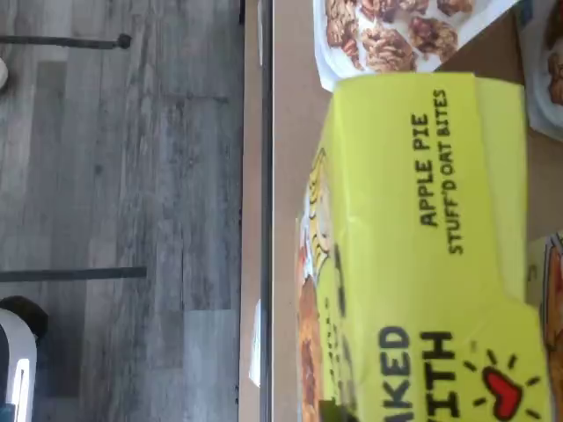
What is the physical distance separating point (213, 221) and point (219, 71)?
0.316 metres

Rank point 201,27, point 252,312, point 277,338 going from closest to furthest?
point 277,338 → point 252,312 → point 201,27

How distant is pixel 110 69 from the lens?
1.065 metres

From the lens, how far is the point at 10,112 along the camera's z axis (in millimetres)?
1021

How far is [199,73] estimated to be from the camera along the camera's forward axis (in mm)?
1084

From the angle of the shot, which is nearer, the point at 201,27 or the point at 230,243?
the point at 230,243

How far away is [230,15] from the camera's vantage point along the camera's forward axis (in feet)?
3.692

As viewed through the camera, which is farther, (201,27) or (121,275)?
(201,27)

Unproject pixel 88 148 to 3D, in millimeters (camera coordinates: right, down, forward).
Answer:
(-383, -138, 1019)

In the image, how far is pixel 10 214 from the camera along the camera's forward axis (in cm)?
97.3

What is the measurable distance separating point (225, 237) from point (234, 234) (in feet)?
0.059

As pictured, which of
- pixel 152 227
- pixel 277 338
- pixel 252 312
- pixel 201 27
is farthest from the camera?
pixel 201 27

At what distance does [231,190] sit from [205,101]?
19.4 cm

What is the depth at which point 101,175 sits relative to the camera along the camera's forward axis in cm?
100.9

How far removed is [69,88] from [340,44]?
92.0 cm

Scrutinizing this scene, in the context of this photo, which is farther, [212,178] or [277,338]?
[212,178]

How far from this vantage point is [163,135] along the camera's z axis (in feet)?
3.419

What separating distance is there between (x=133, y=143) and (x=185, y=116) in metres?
0.115

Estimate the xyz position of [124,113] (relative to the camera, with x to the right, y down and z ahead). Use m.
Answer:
(-0.322, -0.209, 1.044)

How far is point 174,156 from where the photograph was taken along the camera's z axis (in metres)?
1.035

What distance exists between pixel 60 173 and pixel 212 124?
0.987 ft

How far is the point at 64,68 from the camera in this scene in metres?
1.055

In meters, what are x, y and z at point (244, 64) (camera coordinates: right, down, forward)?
(-0.093, -0.322, 1.099)
